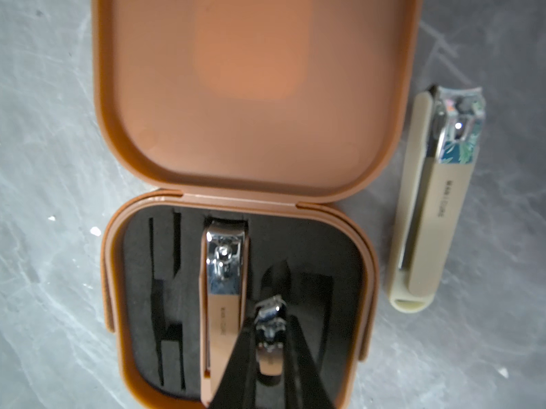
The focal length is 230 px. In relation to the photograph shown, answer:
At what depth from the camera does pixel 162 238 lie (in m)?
0.090

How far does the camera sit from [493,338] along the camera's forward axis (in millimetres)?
122

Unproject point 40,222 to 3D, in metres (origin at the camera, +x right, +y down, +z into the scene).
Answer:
(-0.113, 0.008, 0.103)

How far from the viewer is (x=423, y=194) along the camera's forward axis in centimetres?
9.3

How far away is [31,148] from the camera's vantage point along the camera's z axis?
9.4 cm

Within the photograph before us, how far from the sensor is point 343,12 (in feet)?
0.231

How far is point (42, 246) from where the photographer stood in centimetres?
10.7

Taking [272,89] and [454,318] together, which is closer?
[272,89]

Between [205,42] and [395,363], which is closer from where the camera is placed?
[205,42]

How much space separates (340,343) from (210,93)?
110mm

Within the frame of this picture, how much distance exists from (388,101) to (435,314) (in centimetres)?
10.0

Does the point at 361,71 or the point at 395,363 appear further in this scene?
the point at 395,363

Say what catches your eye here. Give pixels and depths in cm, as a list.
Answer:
- larger clipper (225, 284): 9.0 cm
- small clipper (270, 339): 8.9 cm
- beige clipper (436, 198): 9.1 cm

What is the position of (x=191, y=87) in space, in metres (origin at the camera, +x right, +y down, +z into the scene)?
(-0.027, -0.036, 0.073)

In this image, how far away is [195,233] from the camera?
0.294ft

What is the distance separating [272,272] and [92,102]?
100mm

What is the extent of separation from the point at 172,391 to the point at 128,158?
10.6cm

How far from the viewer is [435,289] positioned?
103 mm
